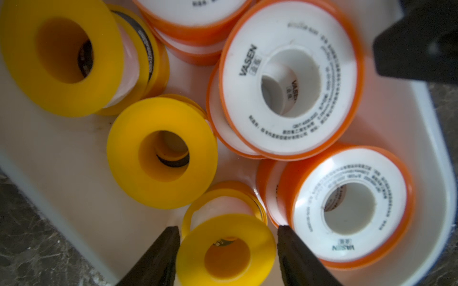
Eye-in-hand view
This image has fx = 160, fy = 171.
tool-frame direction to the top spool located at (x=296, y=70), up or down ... up
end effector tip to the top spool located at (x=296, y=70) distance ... 10 centimeters
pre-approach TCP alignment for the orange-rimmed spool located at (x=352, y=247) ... right 7 centimeters / down 1 centimeter
